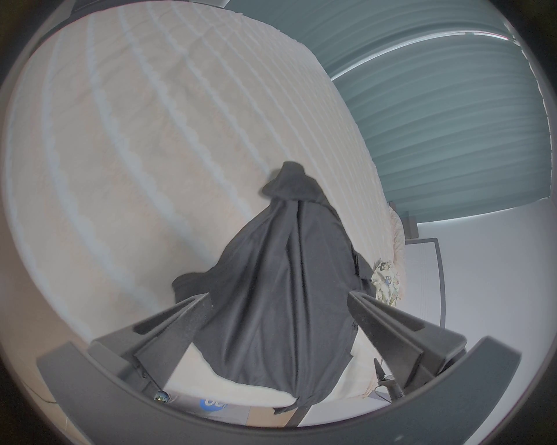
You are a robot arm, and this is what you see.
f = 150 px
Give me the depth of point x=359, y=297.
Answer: Around 8 centimetres.
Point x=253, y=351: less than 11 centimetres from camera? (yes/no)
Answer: No.
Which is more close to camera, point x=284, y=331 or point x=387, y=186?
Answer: Point x=284, y=331.
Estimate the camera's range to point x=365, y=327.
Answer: Around 7 centimetres.
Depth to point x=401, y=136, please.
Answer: Around 100 centimetres.
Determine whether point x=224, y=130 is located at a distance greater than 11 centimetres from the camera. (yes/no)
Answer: Yes.
